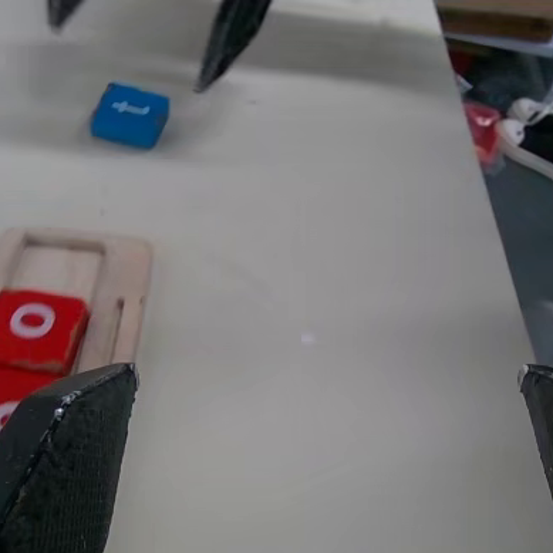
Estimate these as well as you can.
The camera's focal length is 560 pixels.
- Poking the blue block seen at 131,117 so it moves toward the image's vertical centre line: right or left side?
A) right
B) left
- B)
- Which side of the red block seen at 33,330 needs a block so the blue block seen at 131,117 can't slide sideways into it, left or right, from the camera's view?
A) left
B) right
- B)
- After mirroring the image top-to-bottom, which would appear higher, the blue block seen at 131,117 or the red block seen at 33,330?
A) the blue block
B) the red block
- B)
